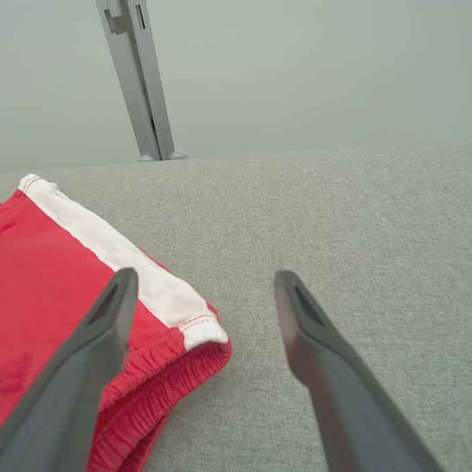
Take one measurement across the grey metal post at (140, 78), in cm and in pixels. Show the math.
Actual size ≈ 7.8 cm
Endpoints: (120, 84), (159, 74)
Size in pixels = sqrt((159 - 120)^2 + (84 - 74)^2) = 40 px
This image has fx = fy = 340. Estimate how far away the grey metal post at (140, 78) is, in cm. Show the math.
Distance from the camera = focal length * actual size / size in pixels = 340 * 7.8 / 40 = 66.3 cm
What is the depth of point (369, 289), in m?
0.229
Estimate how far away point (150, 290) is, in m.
0.214
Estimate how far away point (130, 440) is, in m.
0.160
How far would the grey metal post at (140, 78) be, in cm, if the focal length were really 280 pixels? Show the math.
Distance from the camera = focal length * actual size / size in pixels = 280 * 7.8 / 40 = 54.6 cm
